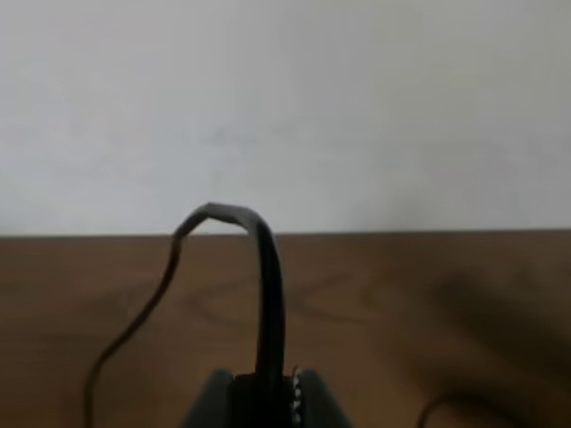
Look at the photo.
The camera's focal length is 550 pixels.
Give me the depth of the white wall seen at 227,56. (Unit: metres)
about 0.510 metres
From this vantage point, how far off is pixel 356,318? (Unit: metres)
about 0.627 metres
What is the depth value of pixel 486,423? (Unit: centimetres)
about 56.1 centimetres
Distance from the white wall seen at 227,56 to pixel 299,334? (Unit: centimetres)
about 29.8 centimetres
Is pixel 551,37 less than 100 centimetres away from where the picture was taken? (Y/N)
Y
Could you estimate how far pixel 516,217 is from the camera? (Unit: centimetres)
about 79.4 centimetres
